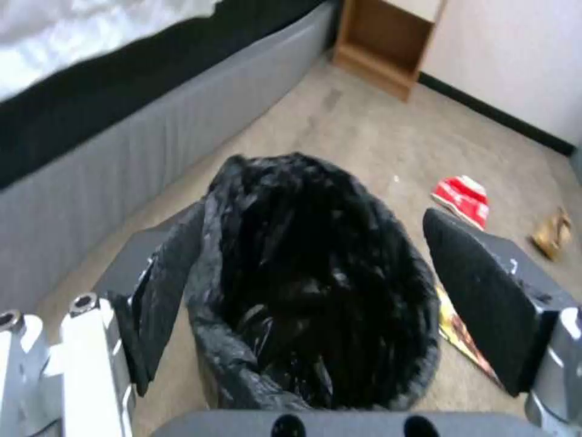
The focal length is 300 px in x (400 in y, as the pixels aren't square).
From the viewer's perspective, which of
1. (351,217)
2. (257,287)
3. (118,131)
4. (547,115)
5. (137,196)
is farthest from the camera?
(547,115)

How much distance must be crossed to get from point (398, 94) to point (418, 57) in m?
0.21

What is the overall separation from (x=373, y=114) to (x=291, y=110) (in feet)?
1.25

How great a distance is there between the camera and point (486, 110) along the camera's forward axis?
156.8cm

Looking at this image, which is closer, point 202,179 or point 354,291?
point 354,291

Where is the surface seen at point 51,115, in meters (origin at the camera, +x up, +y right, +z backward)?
(0.103, -0.317, -0.387)

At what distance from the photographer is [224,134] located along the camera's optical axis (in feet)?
2.73

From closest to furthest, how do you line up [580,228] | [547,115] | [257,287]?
[257,287]
[580,228]
[547,115]

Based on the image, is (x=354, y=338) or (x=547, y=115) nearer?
(x=354, y=338)

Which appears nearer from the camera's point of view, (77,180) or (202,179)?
(77,180)

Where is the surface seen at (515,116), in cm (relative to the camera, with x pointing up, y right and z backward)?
(39.8, 117.7, -153.1)

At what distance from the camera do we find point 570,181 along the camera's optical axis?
1336 millimetres

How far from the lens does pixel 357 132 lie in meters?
1.10

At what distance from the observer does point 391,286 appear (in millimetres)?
359

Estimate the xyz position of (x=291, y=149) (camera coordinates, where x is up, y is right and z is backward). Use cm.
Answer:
(16.3, 0.3, -93.2)

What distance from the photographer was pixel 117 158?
1.703 feet

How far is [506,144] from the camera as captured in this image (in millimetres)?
1418

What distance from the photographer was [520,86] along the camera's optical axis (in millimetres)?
1471

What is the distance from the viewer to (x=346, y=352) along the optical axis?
0.43 meters

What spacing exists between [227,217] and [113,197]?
0.34m

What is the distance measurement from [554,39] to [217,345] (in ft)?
6.05

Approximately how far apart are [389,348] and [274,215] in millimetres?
187

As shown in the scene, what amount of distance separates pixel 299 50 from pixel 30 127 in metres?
0.92
